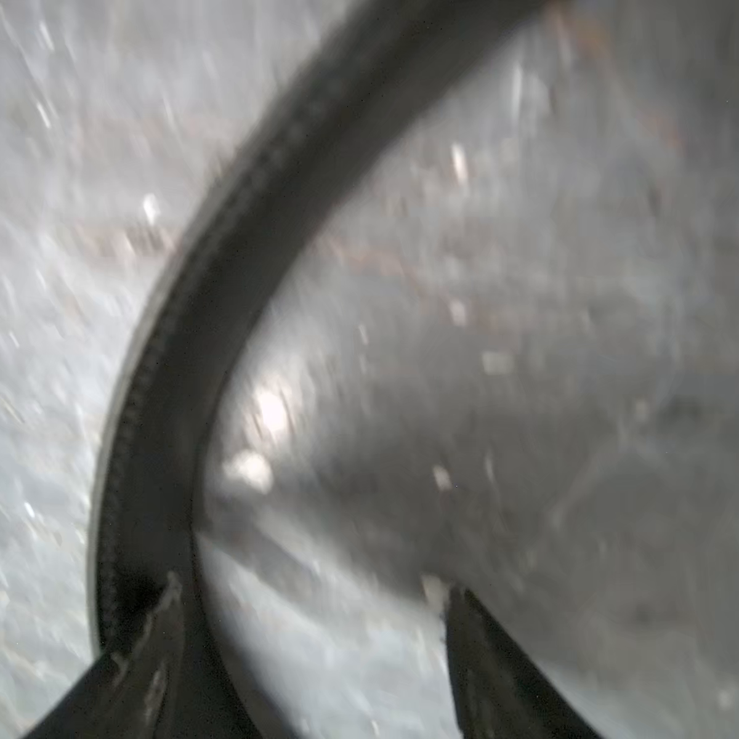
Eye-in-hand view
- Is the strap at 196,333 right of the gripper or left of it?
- Left.
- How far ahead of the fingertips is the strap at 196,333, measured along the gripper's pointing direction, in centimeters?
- 2.4 cm.
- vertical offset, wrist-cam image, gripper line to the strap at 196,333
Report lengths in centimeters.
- 5.3 cm up.
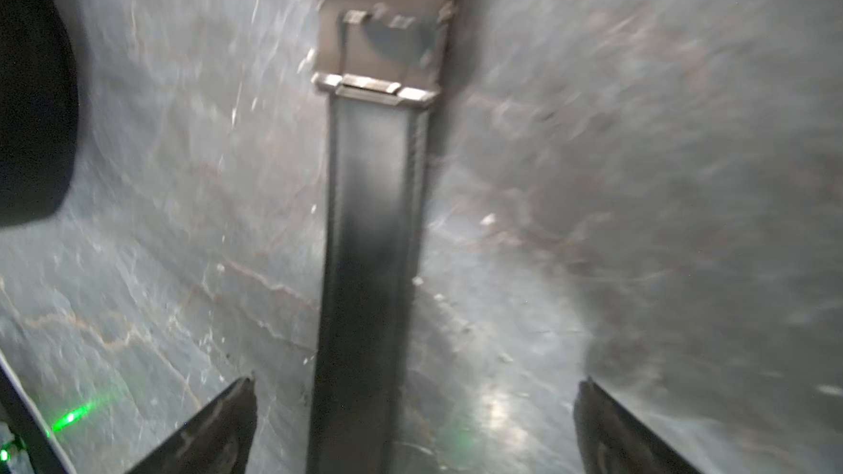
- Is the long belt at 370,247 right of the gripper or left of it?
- Left.
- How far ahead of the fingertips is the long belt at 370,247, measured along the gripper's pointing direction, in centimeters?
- 3.9 cm.
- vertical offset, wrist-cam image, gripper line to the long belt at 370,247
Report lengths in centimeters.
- 2.3 cm up.
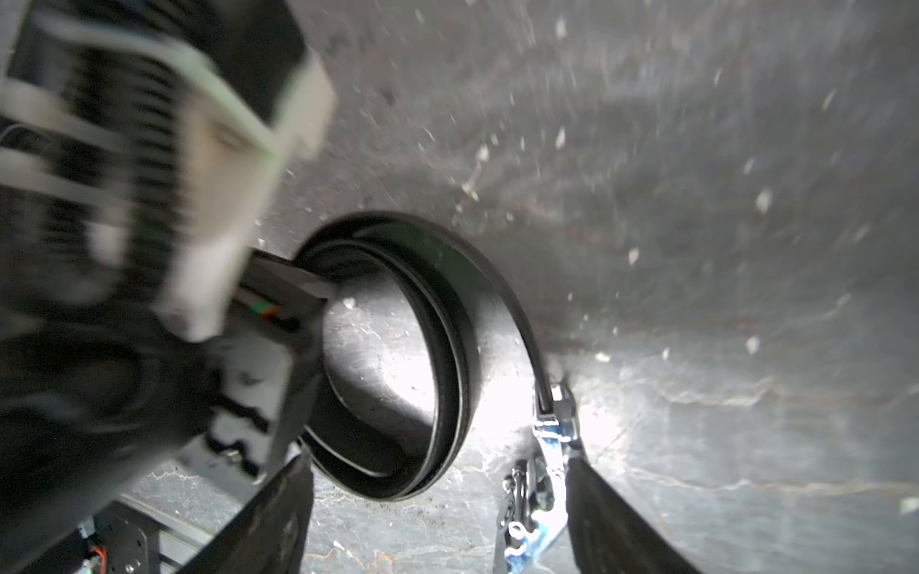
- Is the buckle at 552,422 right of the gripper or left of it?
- Right.
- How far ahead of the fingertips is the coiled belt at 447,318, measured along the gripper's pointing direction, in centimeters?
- 7.9 cm.
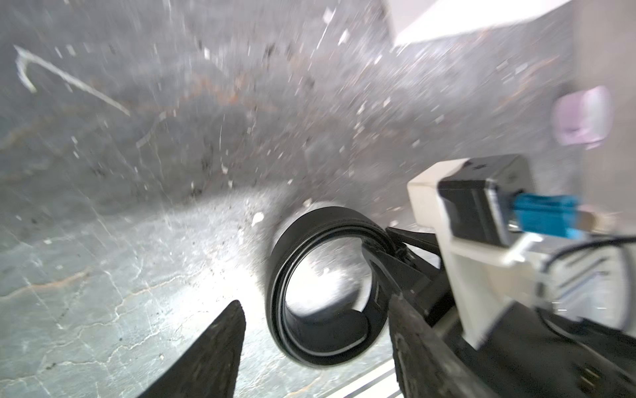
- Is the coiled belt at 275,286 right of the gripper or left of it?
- Left.
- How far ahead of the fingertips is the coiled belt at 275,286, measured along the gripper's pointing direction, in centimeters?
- 5.6 cm.
